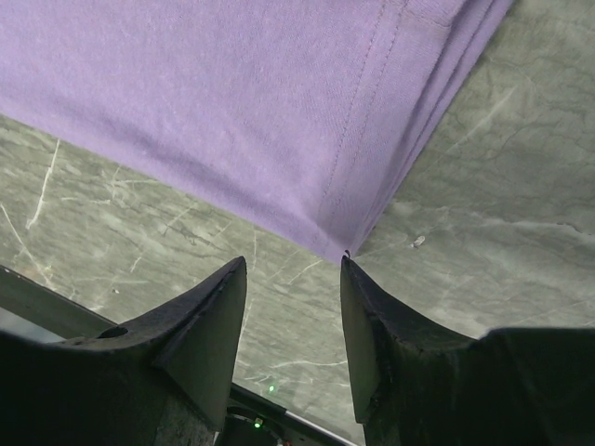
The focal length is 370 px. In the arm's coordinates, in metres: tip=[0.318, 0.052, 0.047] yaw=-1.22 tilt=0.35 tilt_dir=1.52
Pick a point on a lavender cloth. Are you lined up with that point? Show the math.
Lavender cloth: pixel (290, 111)
Where the gripper would land: (316, 215)
Gap right in the picture ~ -0.012 m
Gap up in the picture ~ 0.049 m
Picture right, in the arm's axes = (cos(yaw), sin(yaw)) = (cos(-1.22), sin(-1.22)) = (0.344, -0.939)
Picture up, in the arm's axes = (-sin(yaw), cos(yaw)) = (0.939, 0.344)
Move = gap right * picture right + gap up * picture up = -0.012 * (0.344, -0.939) + 0.049 * (0.939, 0.344) = (0.042, 0.028) m
Goal = tip + move = (0.318, 0.052) + (0.042, 0.028) = (0.360, 0.080) m
Distance to move = sqrt(0.042**2 + 0.028**2) = 0.050 m
Lined up (within 0.02 m)? 0.050 >= 0.02, so no
